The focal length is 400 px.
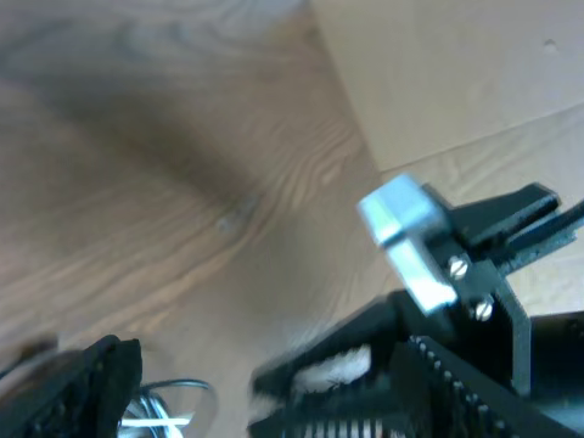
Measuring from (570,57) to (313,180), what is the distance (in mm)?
476

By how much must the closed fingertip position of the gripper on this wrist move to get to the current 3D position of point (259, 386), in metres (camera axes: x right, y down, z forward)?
(-0.011, 0.054, 0.111)

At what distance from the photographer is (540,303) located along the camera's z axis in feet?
2.896

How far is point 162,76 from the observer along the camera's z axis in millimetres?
437

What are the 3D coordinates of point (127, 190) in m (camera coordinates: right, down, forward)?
(-0.154, -0.027, 0.361)

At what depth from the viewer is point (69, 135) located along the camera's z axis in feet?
1.073

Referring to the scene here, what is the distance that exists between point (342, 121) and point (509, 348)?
0.708 meters

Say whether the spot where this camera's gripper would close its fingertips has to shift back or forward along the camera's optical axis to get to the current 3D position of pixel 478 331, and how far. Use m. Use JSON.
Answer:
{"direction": "forward", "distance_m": 0.074}

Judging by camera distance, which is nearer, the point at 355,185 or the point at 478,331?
the point at 478,331

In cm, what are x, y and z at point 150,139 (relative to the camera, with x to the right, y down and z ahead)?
(-14.6, -8.2, 39.9)

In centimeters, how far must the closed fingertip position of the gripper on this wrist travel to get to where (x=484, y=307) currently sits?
9.7

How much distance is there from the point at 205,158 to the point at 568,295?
2.674 feet

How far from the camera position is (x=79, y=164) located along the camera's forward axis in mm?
329

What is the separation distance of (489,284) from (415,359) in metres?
0.069

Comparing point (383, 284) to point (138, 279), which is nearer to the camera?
point (138, 279)

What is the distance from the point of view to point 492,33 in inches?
28.13

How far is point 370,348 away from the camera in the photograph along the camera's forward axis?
198 mm

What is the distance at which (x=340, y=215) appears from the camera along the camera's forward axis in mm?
707

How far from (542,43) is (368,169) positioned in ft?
1.209

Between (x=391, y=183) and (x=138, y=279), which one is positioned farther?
(x=138, y=279)

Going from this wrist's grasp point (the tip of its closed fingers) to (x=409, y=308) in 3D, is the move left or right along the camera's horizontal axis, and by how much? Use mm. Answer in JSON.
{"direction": "right", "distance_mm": 62}

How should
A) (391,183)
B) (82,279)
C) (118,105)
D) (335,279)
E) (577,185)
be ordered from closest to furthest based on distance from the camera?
(391,183), (82,279), (118,105), (335,279), (577,185)

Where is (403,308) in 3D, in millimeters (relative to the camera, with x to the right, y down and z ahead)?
(53, 43, 192)

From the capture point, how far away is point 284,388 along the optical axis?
0.201 metres

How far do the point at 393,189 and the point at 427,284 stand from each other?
0.132 feet

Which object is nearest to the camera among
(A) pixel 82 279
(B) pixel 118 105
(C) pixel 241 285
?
(A) pixel 82 279

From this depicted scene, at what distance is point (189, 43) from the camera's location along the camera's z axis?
0.490 metres
